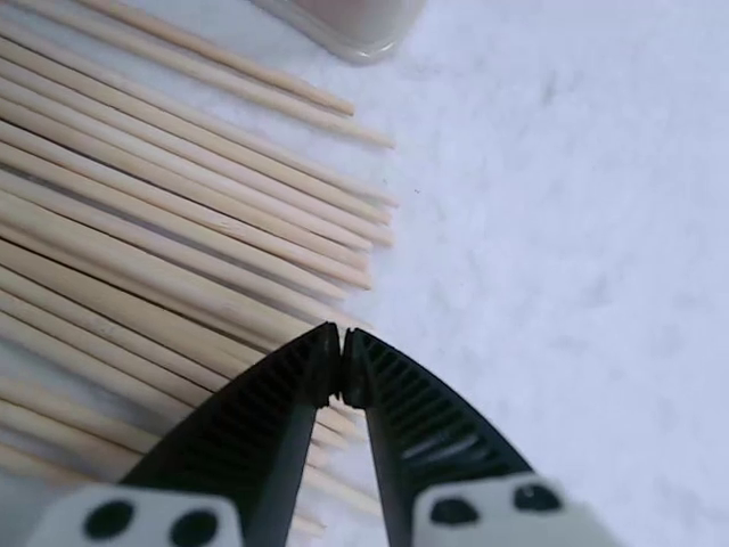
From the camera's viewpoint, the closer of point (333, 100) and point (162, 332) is point (162, 332).
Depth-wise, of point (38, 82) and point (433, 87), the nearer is point (38, 82).
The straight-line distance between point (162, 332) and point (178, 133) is 7.0 cm.
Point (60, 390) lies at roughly 15.9 cm from the camera.
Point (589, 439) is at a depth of 20.4 cm.
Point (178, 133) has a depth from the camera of 18.1 cm.
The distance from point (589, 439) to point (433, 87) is 15.6 cm.
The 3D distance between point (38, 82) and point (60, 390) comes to 10.3 cm.
